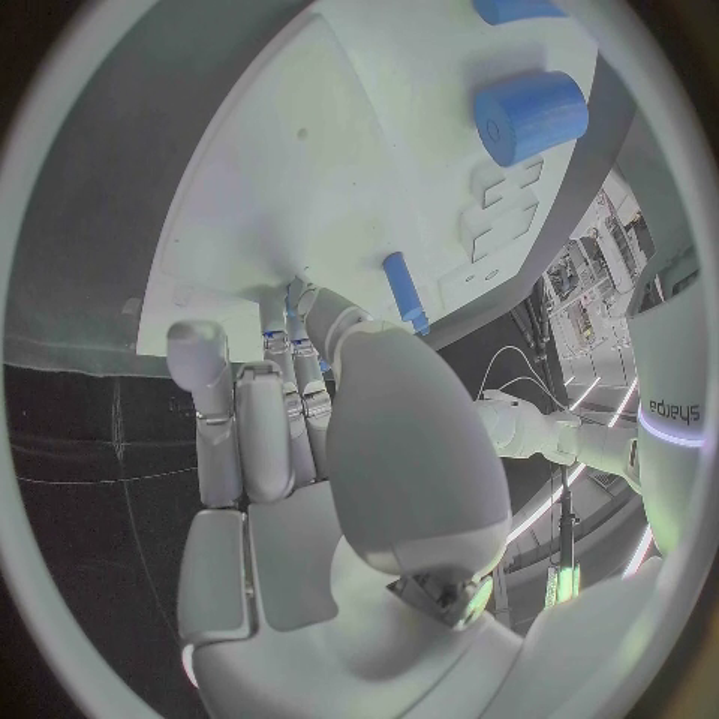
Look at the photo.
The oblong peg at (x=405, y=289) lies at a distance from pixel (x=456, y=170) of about 7.4cm.
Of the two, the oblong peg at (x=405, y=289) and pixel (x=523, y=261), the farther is pixel (x=523, y=261).
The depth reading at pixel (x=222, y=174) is 6.2cm.
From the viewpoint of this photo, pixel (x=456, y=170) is 9.7cm away.
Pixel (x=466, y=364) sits 74.1cm from the camera.
